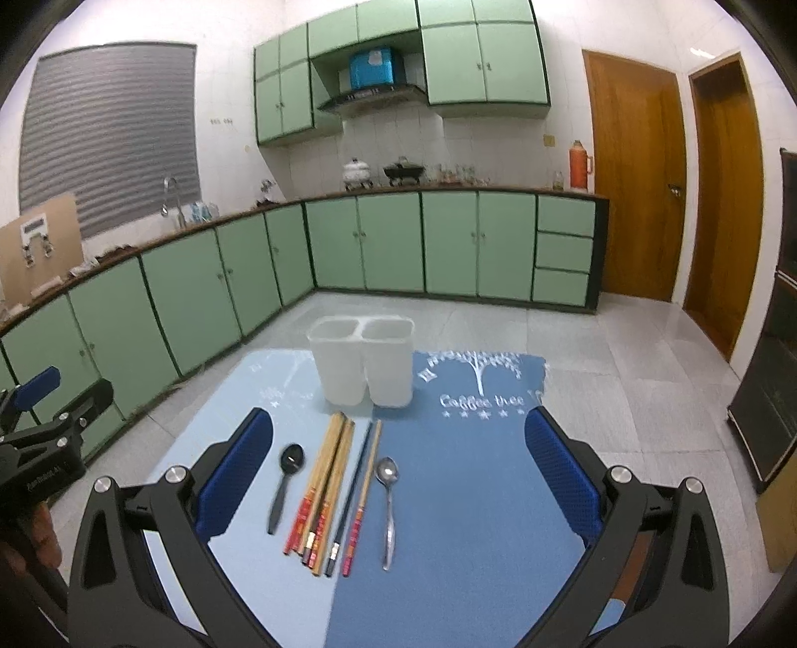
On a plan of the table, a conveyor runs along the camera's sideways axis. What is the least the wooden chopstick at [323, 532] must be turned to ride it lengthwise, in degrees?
86
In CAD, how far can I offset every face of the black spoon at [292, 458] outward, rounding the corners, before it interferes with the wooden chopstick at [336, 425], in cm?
1.6
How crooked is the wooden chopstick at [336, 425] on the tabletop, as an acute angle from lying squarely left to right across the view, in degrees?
83
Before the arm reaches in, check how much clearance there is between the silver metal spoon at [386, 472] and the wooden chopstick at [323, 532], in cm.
4.2
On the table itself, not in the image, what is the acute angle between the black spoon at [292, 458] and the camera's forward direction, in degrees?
10
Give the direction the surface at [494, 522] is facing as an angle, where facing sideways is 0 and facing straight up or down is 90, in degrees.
90
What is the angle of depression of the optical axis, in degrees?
27
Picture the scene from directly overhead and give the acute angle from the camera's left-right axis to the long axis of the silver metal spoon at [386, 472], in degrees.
90
